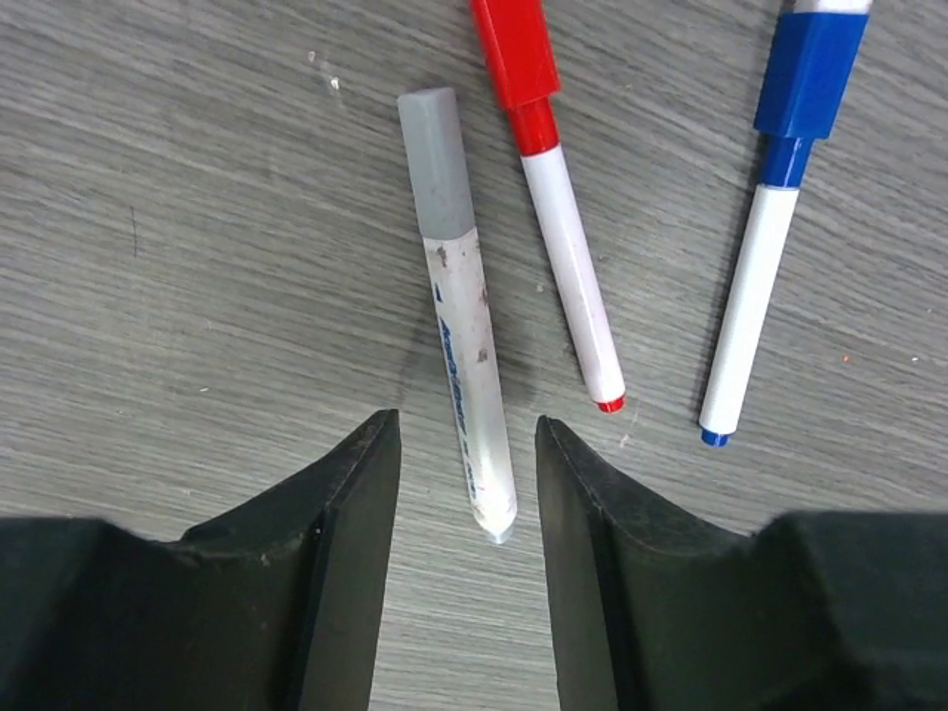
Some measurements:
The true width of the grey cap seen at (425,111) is 1.2cm.
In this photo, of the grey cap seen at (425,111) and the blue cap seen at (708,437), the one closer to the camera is the grey cap.
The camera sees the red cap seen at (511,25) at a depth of 10.9cm.
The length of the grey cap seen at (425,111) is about 3.0cm.
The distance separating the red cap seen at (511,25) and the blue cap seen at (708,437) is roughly 11.7cm.
